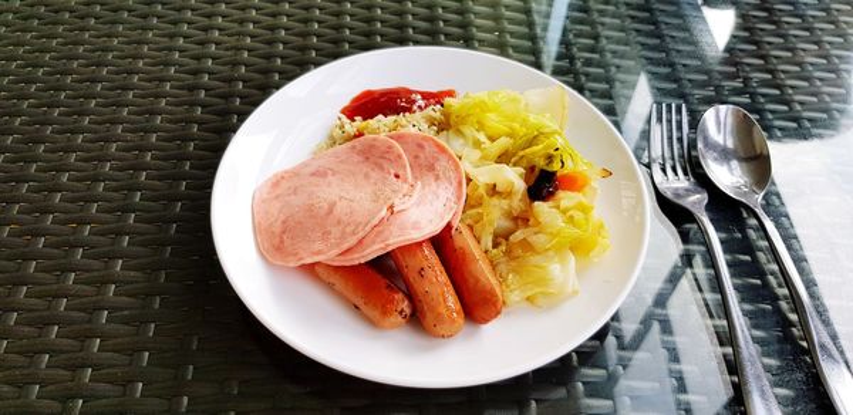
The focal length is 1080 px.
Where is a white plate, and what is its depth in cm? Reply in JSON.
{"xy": [411, 346], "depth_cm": 56.8}
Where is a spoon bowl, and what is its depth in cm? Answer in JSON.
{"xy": [734, 152], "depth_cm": 69.5}
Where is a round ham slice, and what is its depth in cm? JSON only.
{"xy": [330, 201], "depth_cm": 60.2}
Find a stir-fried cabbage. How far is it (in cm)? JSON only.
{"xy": [503, 182], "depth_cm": 63.2}
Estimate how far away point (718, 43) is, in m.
0.80
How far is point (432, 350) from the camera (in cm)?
56.7
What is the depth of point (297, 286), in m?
0.59
